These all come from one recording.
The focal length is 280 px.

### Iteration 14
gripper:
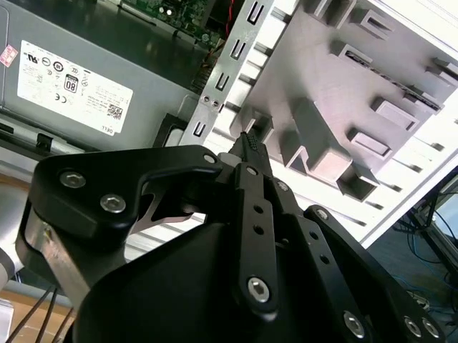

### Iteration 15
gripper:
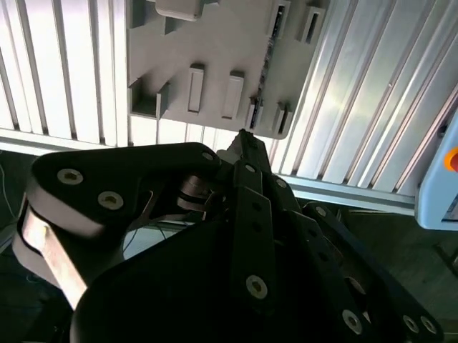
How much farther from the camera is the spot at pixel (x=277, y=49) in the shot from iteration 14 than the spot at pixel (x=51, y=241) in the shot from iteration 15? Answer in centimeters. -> 25.1 cm
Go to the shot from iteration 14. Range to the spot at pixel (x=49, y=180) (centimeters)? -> 7.4 cm
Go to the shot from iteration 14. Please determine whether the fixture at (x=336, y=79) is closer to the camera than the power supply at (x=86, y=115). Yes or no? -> No
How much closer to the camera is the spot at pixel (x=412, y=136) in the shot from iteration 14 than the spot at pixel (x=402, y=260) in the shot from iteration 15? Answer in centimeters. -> 109.4 cm
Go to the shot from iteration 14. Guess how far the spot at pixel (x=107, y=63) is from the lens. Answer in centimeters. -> 19.2 cm
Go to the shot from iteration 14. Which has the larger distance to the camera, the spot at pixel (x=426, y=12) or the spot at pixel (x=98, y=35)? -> The spot at pixel (x=426, y=12)
